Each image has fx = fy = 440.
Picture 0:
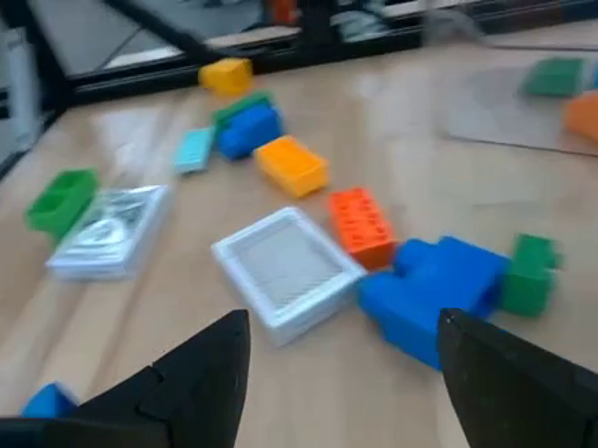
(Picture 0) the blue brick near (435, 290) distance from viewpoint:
22.9 cm
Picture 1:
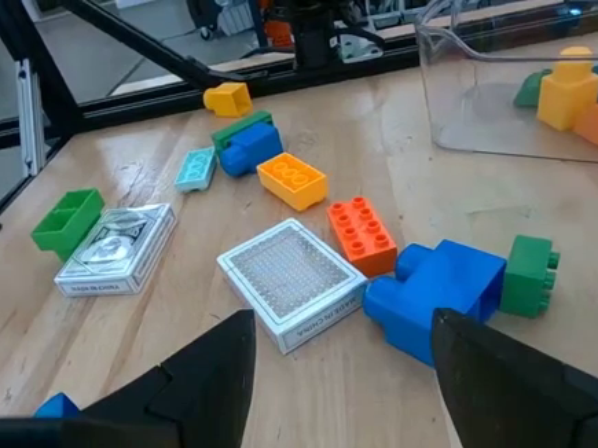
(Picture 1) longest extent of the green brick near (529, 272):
4.4 cm
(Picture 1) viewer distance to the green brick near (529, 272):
22.9 cm
